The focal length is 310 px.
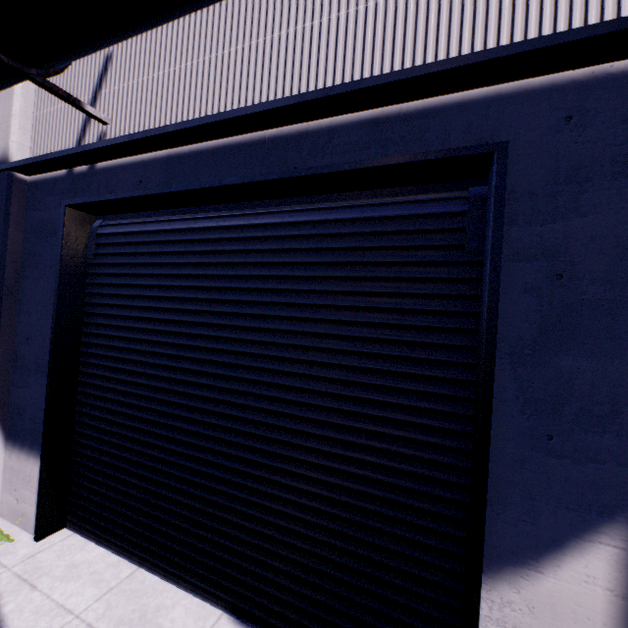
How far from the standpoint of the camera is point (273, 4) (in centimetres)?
303

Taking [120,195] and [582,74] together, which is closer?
[582,74]

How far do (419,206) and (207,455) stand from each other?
3336 mm

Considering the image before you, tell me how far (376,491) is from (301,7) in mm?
4433

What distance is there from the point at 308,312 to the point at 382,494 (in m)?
1.74

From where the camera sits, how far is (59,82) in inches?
171

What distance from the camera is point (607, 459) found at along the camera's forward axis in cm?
193

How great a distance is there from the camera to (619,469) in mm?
1905

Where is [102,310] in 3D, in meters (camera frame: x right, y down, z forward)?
(-2.86, -0.05, 4.24)

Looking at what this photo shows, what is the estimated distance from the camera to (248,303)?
3.34 metres

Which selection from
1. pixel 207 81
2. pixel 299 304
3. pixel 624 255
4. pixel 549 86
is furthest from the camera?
pixel 207 81

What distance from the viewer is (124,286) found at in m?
4.10

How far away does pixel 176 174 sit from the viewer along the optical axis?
135 inches

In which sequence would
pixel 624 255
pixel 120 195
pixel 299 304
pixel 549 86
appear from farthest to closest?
pixel 120 195 > pixel 299 304 > pixel 549 86 > pixel 624 255

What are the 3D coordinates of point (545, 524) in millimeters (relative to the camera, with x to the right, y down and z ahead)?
(1498, 1364, 2035)

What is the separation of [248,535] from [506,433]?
8.81ft

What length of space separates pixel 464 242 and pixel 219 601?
14.2ft

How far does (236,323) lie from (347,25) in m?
2.91

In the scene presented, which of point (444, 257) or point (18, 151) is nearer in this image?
point (444, 257)

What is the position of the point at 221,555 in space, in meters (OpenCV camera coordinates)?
(-0.99, 2.57, 3.34)

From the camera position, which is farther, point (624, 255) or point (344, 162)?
point (344, 162)

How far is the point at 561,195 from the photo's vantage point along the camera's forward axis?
2074 millimetres

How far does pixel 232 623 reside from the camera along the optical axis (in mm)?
3168
